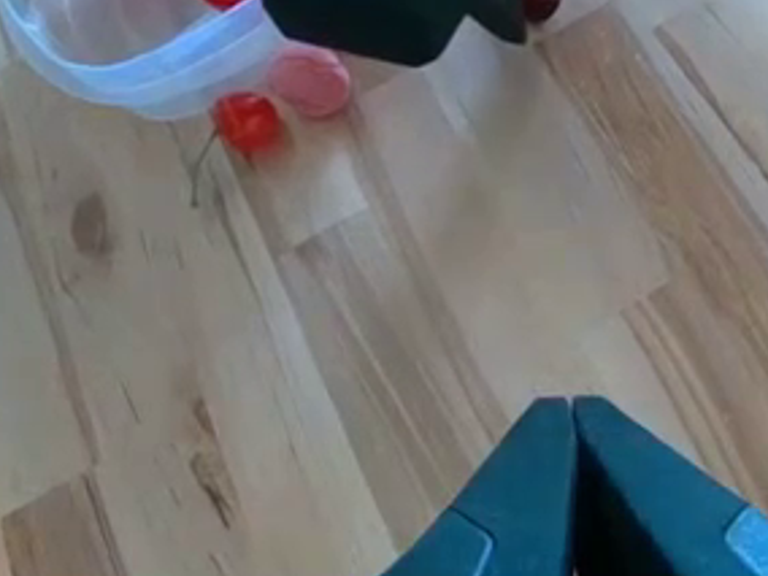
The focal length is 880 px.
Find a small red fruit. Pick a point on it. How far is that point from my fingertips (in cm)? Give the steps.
Where the fingertips would meet: at (573, 436), depth ≈ 10.9 cm
Small red fruit: at (247, 117), depth ≈ 36.7 cm
Ahead = object depth - fingertip depth = 36.7 - 10.9 = 25.8 cm
Right of the fingertips ≈ -11.1 cm
Down from the fingertips ≈ -8.9 cm
Distance = sqrt(ahead^2 + right^2 + down^2) = sqrt(25.8^2 + (-11.1)^2 + (-8.9)^2) = 29.5 cm
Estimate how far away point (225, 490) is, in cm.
31.6
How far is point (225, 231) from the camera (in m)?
0.36
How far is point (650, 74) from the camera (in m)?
0.35
